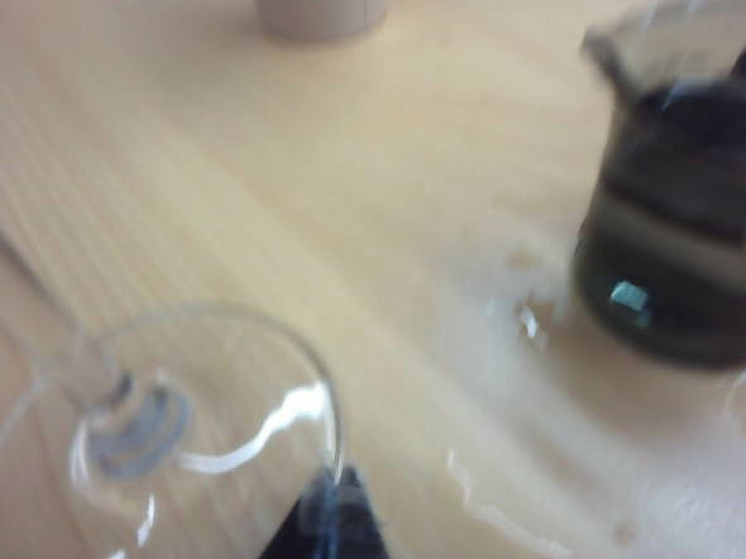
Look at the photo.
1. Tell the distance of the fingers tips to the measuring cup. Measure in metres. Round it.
Around 0.07 m.
